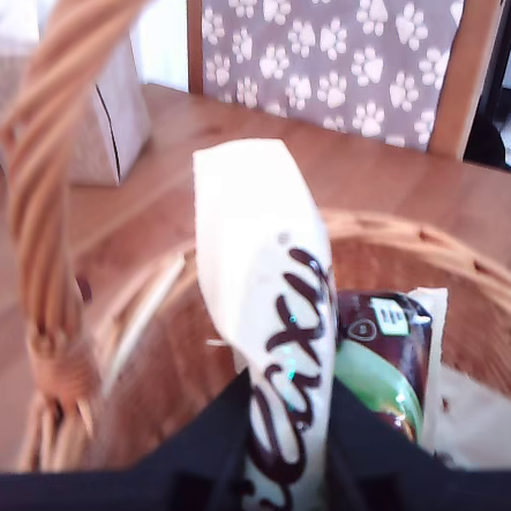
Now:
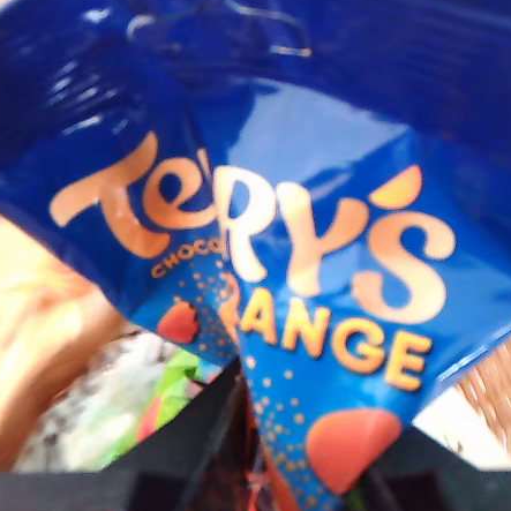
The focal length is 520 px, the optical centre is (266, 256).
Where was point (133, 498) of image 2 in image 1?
on the gripper
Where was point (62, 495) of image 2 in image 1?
on the gripper
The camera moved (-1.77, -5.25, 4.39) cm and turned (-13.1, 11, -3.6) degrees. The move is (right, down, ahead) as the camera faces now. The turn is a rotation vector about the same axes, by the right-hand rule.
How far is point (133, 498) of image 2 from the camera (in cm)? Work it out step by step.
Same point in image 1: it moves with the camera, so can't triangulate
Estimated depth ≈ 5.5 cm
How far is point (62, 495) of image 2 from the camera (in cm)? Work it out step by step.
Same point in image 1: it moves with the camera, so can't triangulate
Estimated depth ≈ 5.5 cm
